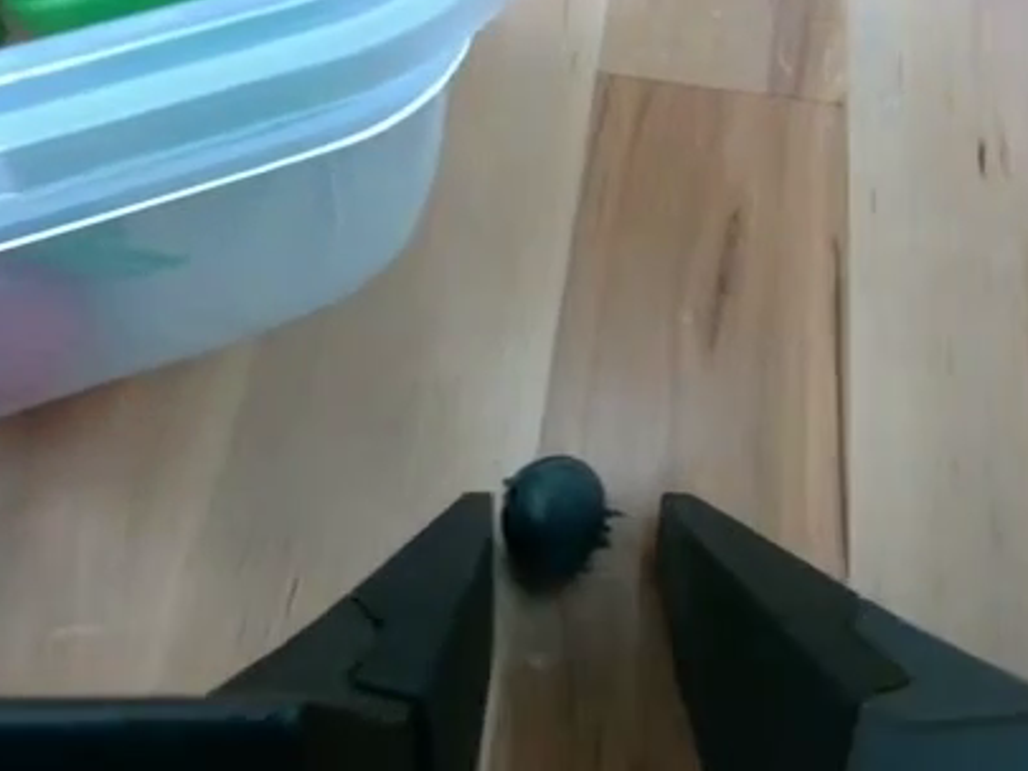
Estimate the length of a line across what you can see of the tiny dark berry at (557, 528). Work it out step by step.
Physical size ~ 1.5 cm
Opposite edges: (528, 465), (578, 573)
Size in the image = sqrt((578 - 528)**2 + (573 - 465)**2) = 119 px
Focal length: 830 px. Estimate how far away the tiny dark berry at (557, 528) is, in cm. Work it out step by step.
Distance = focal length * physical size / size in the image = 830 * 1.5 / 119 = 10.5 cm
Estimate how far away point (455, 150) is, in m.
0.133
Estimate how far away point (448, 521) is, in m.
0.094
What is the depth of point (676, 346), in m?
0.121
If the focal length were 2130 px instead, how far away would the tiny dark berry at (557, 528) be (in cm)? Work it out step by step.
Distance = focal length * physical size / size in the image = 2130 * 1.5 / 119 = 26.8 cm
